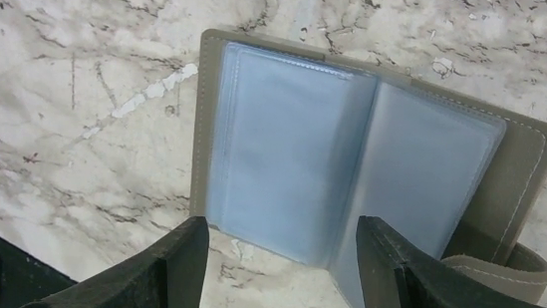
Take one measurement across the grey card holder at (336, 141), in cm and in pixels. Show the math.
Actual size ≈ 15.5 cm
Opposite edges: (194, 145), (517, 235)
Size in pixels = √((517 − 194)² + (235 − 145)²) = 335 px
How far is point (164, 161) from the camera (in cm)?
23.7
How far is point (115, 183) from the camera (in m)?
0.26
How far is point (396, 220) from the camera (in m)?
0.17
